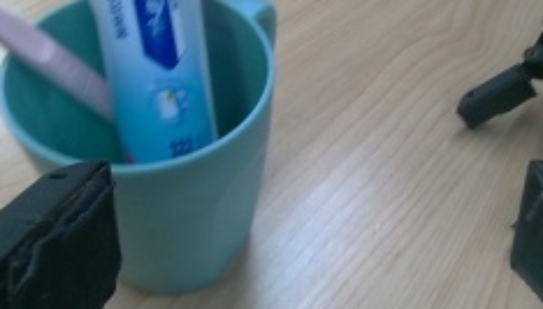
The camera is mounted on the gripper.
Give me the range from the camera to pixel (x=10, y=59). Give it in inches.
Around 6.4 in
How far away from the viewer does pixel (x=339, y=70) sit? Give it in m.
Around 0.317 m
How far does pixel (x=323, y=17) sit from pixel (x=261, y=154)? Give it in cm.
Around 20.3 cm
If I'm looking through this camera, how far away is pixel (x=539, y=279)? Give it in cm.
Around 9.1 cm
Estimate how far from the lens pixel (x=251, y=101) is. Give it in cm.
Around 19.4 cm
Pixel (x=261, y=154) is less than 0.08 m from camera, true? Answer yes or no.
No
